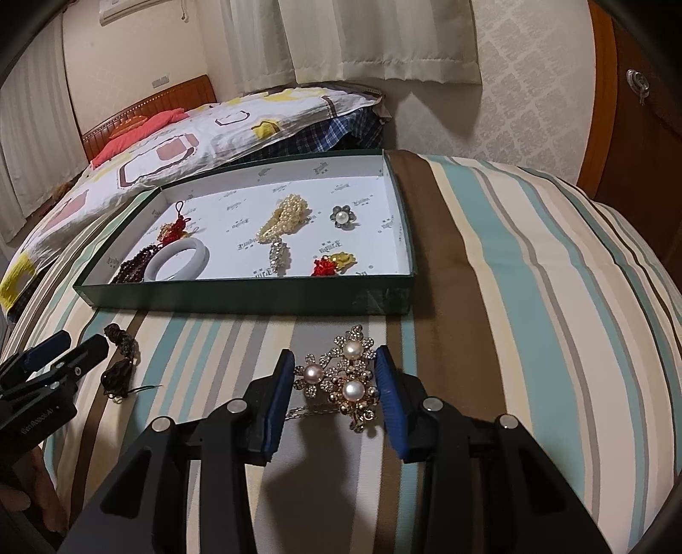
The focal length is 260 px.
Measured in 3D, the distance from the gold brooch at pixel (343, 377) to the green box at pixel (239, 298) is 8.2 cm.
The depth at the striped bedcover at pixel (533, 298) is 14.7 cm.
In camera coordinates, the gold brooch at pixel (343, 377) has a depth of 11.5 cm.
From the lens, the green box at pixel (239, 298) is about 15.4 cm away.
From the lens, the point at (507, 394) is about 10.9 cm away.
The distance from the camera to the point at (165, 167) comes out to 52.7 cm.
